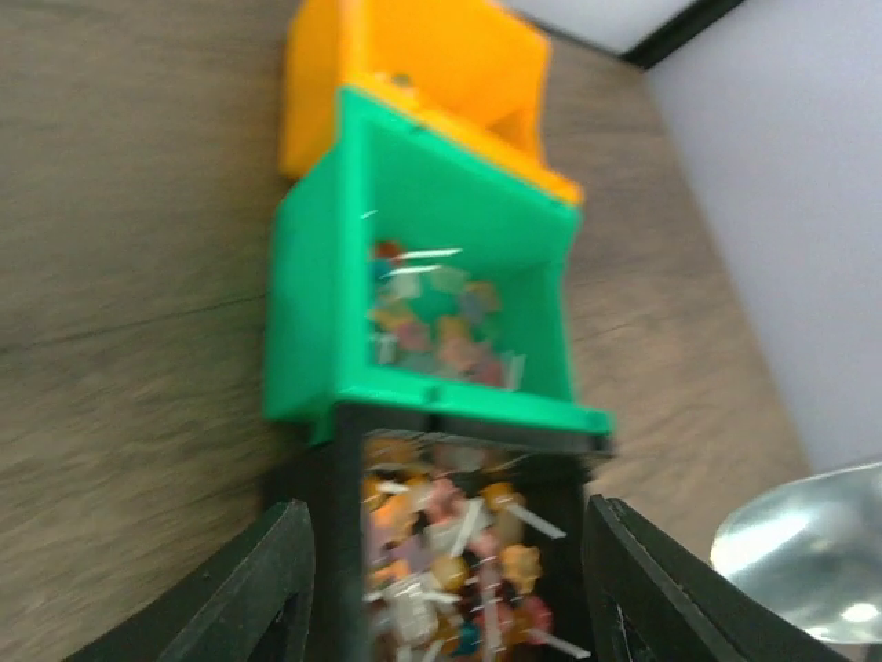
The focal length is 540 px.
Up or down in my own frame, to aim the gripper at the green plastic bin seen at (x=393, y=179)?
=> It's up.
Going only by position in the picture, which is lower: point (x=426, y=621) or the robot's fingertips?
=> Point (x=426, y=621) is lower in the picture.
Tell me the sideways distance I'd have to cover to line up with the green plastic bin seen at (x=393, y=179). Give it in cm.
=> Should be 2.5 centimetres left.
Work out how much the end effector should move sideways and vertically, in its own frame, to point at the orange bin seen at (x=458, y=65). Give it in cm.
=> It's 0.6 centimetres right and 8.4 centimetres up in the gripper's frame.
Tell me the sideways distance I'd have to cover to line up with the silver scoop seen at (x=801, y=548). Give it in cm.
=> Should be 12.1 centimetres right.
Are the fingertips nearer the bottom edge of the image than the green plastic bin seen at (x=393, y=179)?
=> Yes.
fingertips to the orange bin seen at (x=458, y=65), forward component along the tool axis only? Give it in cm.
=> I'd say 30.4 centimetres.
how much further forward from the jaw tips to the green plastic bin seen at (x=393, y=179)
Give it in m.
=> Still 0.180 metres.
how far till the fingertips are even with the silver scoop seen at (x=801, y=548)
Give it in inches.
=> The silver scoop seen at (x=801, y=548): 2.5 inches.
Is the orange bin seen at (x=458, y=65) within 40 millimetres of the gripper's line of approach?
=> no
